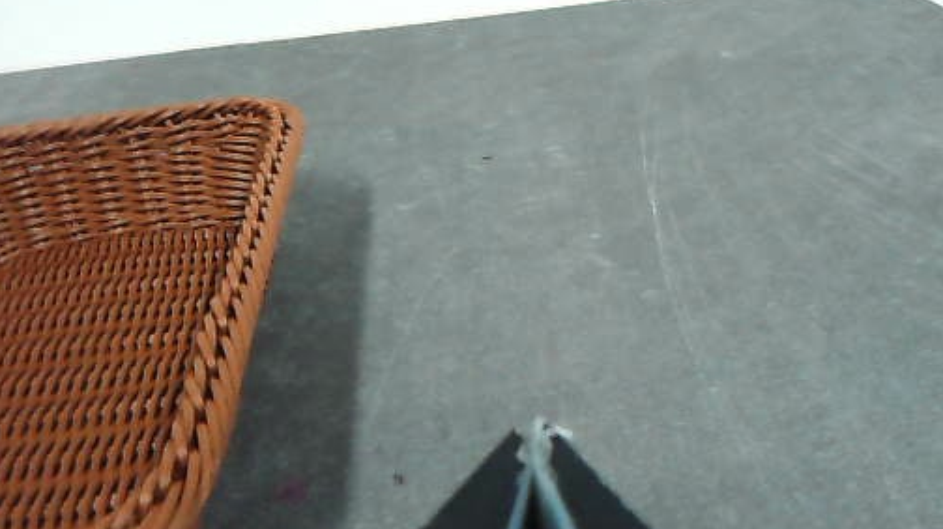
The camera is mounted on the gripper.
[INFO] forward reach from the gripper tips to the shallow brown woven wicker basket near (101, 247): 27 cm
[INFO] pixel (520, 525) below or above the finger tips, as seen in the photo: below
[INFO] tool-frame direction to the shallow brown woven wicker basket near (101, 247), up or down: down
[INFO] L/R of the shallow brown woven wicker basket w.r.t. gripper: left
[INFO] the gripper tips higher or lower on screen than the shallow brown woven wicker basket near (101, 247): lower
